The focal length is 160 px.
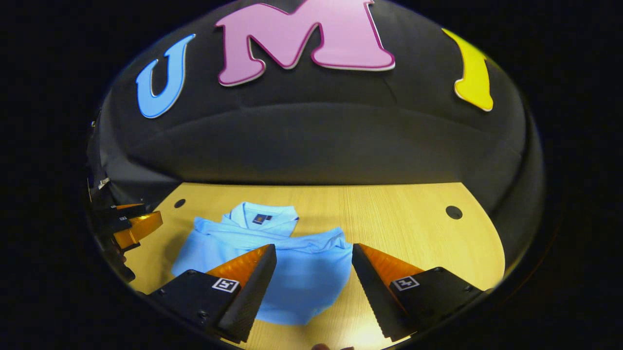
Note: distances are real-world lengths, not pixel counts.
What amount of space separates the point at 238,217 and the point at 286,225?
0.407 ft

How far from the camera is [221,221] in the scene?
1.062ft

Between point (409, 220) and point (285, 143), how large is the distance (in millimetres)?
324

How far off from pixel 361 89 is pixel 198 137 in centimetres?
39.9

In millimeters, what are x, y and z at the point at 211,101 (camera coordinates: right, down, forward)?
(-212, -188, 243)

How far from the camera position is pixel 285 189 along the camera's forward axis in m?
0.43

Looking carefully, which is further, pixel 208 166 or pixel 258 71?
pixel 208 166

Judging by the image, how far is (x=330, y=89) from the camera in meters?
0.23

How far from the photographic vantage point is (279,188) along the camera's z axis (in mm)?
434

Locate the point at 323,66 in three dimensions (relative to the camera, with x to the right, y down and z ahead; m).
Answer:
(0.020, -0.211, 0.193)

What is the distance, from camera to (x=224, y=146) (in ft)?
1.12

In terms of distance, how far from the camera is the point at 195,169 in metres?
0.43

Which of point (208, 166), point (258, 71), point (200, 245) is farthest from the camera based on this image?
point (208, 166)

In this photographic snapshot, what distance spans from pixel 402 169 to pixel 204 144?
1.699ft

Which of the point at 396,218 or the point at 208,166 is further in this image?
the point at 208,166

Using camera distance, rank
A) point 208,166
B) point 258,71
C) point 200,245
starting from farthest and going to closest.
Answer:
1. point 208,166
2. point 200,245
3. point 258,71

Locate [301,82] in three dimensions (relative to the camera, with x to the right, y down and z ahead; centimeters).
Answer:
(-1.8, -18.9, 21.9)

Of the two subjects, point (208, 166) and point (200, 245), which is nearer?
point (200, 245)

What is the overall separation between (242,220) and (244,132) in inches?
8.90

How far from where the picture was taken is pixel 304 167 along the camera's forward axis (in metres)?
0.38

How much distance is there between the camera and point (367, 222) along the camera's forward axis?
0.29m

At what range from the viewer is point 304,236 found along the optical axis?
0.28 metres

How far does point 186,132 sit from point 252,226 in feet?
1.11
